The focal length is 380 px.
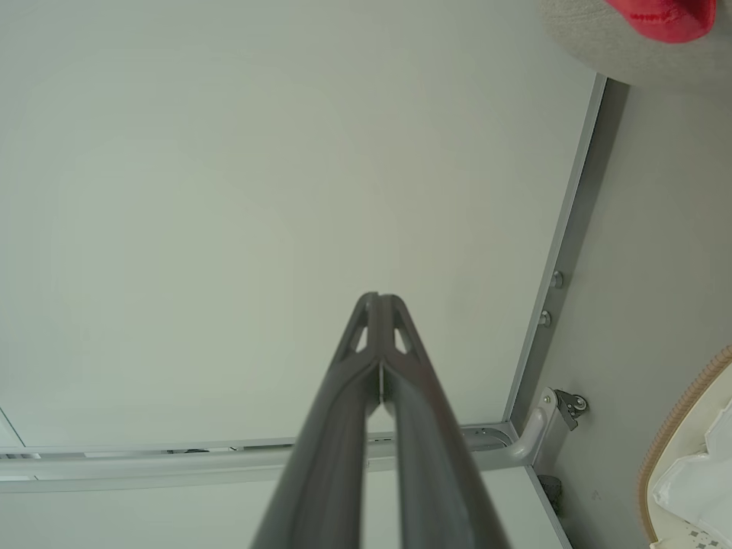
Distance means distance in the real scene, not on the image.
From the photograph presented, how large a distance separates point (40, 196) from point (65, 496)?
0.594 metres

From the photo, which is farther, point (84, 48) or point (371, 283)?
point (371, 283)

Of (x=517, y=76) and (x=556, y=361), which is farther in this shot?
(x=556, y=361)

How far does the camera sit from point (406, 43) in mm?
540

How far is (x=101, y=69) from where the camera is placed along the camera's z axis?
0.524 m

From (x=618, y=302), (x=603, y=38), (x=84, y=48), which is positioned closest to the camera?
(x=603, y=38)

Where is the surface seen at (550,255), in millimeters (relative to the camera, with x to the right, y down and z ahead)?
(360, -38, 724)

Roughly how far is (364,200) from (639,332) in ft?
1.655

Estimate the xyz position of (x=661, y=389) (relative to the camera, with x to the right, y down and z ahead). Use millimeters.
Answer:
(455, 177, 558)

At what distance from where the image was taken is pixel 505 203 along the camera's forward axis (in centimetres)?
66.8

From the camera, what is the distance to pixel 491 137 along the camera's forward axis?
61.1cm

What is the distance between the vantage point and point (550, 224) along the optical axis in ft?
2.276

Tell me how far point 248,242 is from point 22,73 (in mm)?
402

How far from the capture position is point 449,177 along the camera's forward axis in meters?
0.638

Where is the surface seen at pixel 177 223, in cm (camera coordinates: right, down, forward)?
(-32.3, -8.8, 63.7)

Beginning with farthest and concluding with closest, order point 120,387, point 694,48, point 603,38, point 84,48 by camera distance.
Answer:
point 120,387
point 84,48
point 603,38
point 694,48

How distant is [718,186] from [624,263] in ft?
0.631

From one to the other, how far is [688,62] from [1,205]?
2.888 ft

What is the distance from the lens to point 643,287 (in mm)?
592

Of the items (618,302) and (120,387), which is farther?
(120,387)

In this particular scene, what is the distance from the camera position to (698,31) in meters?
0.161

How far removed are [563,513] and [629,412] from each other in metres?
0.351

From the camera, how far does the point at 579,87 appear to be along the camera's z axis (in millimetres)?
580
